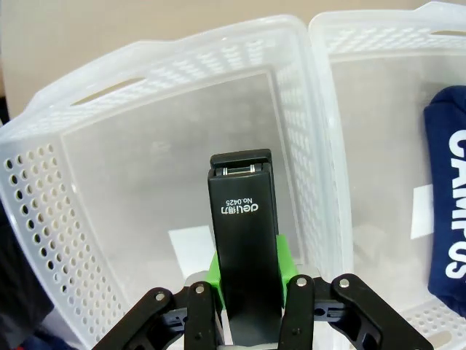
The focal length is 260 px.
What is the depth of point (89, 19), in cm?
16.6
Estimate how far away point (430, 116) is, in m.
0.153
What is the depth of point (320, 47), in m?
0.100
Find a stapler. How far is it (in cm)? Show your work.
Position in the image: (244, 241)
Edge pixels: (217, 250), (276, 245)
Size in pixels = √((276 − 217)² + (250 − 245)²) = 59 px
Real size ≈ 2.7 cm
Distance = focal length × real size ÷ size in pixels = 260 × 2.7 ÷ 59 = 11.9 cm
